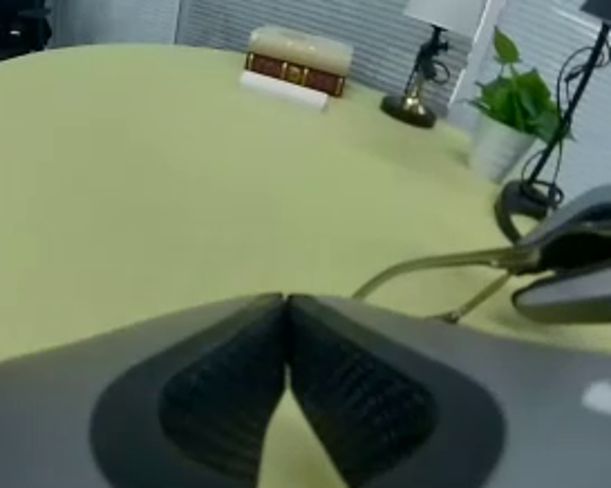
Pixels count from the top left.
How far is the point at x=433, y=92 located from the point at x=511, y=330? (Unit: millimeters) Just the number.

791

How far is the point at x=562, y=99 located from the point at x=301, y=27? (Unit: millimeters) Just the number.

810

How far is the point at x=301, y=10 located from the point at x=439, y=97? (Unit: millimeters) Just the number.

513

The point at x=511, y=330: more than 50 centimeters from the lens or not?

no

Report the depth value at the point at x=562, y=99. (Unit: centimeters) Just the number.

74.7

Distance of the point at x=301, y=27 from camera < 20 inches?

no

